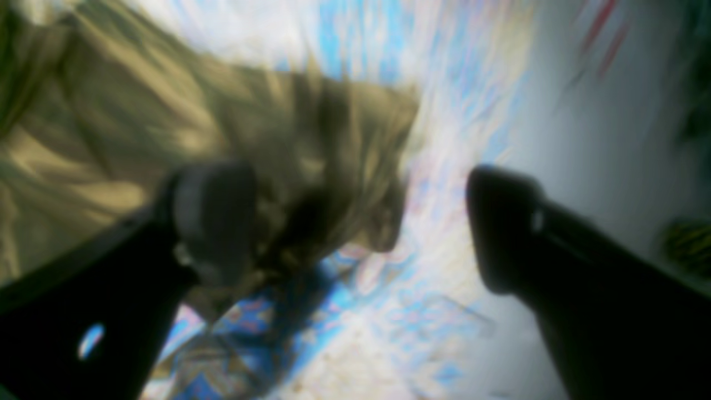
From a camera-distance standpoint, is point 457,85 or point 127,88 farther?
point 457,85

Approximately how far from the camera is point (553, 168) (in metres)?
0.366

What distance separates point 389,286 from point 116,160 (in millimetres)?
227

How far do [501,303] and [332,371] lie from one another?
0.207 m

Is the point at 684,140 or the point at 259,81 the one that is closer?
the point at 259,81

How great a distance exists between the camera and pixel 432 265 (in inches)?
11.73

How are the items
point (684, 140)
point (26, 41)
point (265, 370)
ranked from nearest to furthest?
point (26, 41)
point (265, 370)
point (684, 140)

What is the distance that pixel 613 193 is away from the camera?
429 millimetres

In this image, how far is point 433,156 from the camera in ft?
0.946

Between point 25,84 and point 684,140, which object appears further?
point 684,140

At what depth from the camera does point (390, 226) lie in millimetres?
274

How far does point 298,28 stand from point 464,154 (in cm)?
18.9

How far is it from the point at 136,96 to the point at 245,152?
0.263 feet

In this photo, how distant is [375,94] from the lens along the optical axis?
257 millimetres

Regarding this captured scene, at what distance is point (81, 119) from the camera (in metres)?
0.181

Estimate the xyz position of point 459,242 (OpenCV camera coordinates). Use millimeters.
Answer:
(105, 43, 310)

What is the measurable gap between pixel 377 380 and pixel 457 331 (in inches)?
3.91

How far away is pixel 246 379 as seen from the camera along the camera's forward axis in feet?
0.760

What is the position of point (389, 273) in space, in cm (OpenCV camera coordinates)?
(3.0, 6.6, 27.7)

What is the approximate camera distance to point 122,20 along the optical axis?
0.181 meters

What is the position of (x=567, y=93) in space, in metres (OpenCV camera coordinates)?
(0.256, -0.130, 0.368)

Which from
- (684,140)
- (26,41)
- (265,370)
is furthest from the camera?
(684,140)

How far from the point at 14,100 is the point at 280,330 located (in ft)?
0.718
